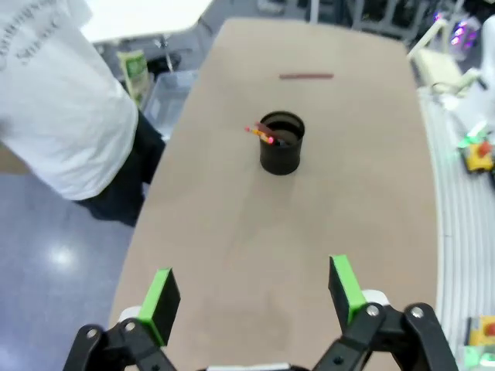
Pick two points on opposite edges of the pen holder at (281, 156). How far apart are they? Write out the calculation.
True size ≈ 12.2 cm
Opposite edges: (280, 175), (283, 111)
Size in the image = √((283 - 280)² + (175 - 111)²) = 64 px
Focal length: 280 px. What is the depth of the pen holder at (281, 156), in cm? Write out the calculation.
Depth = focal length · true size / size in the image = 280 · 12.2 / 64 = 53.4 cm
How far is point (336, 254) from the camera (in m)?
0.477
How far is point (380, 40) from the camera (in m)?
0.735
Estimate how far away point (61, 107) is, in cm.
49.9
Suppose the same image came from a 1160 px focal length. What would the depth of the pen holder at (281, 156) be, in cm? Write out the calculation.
Depth = focal length · true size / size in the image = 1160 · 12.2 / 64 = 221.1 cm
